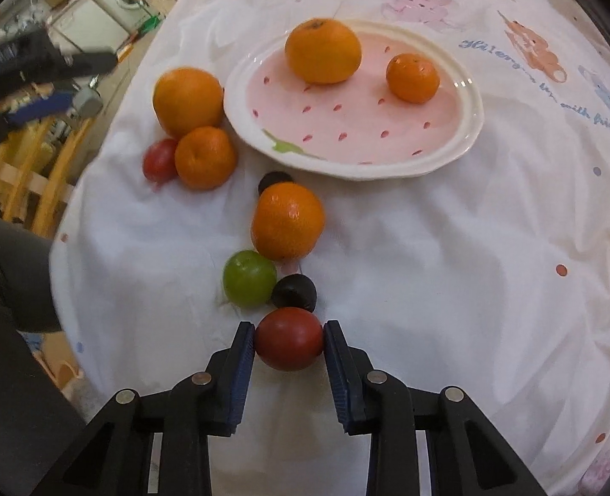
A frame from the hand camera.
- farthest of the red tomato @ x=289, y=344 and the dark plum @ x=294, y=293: dark plum
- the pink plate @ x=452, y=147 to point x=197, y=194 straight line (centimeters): 17.7
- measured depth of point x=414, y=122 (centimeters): 16.9
